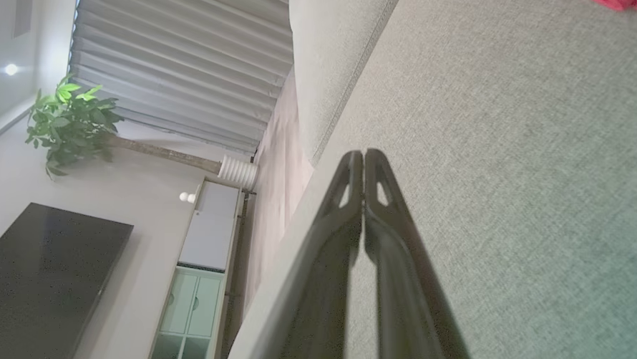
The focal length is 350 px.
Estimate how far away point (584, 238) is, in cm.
12.8
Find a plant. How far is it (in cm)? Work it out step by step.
Position in the image: (74, 117)
Opposite edges: (58, 175), (83, 92)
Apparent size = √((83 - 58)² + (175 - 92)²) = 87 px
Real size ≈ 72.2 cm
Distance = focal length · real size / apparent size = 350 · 72.2 / 87 = 290.5 cm
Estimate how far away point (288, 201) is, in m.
2.101
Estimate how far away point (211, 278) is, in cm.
235.7
